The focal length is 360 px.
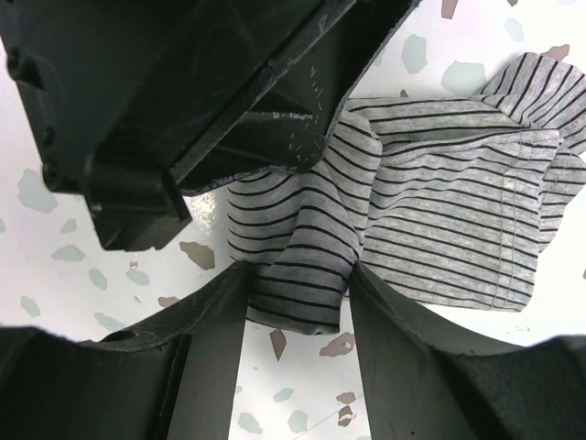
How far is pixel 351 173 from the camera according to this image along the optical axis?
0.446ft

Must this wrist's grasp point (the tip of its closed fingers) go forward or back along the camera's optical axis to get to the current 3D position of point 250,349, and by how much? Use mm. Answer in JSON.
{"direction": "forward", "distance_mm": 38}

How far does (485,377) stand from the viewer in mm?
46

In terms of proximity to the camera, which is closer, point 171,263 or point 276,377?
point 171,263

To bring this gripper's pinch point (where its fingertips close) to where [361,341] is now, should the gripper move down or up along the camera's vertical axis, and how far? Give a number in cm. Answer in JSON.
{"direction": "down", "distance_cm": 2.0}

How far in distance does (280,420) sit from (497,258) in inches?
5.61

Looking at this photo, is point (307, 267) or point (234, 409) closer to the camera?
point (307, 267)

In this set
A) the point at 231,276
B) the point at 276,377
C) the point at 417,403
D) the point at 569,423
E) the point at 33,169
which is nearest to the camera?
the point at 569,423

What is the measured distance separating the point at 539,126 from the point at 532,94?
0.015m

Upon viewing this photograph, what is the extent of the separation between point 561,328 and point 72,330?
261mm

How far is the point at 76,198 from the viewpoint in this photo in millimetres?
161

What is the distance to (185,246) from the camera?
0.170 m

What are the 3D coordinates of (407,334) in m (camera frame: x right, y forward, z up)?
(0.022, 0.075, -0.023)

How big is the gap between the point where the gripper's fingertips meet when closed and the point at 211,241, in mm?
47

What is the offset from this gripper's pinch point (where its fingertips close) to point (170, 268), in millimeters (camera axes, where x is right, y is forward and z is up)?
(-61, 23, -2)

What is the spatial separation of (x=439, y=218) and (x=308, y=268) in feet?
0.227

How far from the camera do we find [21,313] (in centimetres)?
17.1

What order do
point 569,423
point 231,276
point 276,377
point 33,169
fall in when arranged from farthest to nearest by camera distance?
1. point 276,377
2. point 33,169
3. point 231,276
4. point 569,423

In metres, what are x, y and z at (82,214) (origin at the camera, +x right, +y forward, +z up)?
(-0.099, 0.162, 0.005)

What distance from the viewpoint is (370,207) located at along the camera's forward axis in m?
0.152

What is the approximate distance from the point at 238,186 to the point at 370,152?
5.3cm

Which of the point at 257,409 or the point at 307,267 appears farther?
the point at 257,409

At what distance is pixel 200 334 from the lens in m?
0.080

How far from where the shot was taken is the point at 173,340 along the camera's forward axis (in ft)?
0.228

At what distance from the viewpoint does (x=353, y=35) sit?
8.4cm

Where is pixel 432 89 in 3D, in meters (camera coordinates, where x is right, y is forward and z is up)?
(0.060, 0.162, 0.062)

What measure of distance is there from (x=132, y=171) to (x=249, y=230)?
3.99 inches
